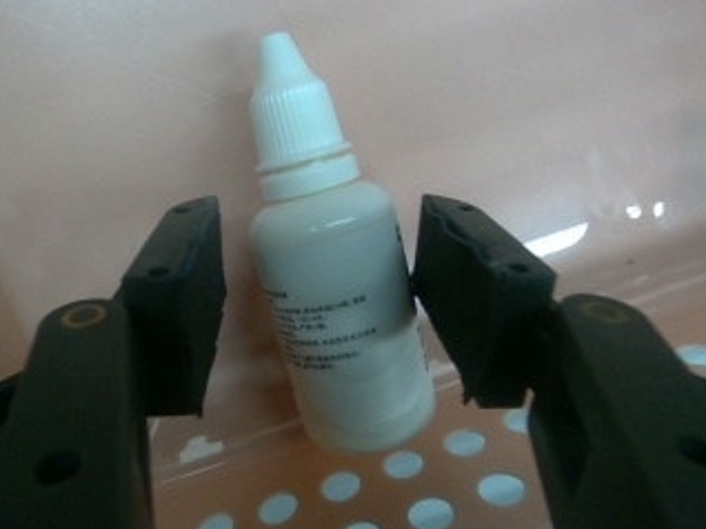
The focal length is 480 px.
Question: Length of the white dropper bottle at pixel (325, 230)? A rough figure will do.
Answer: Somewhere around 8 centimetres.

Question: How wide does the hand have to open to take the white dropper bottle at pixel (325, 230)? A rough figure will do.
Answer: 3 centimetres or so.

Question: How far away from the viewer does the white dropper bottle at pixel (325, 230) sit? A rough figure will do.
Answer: The camera is 9 centimetres from the white dropper bottle at pixel (325, 230).

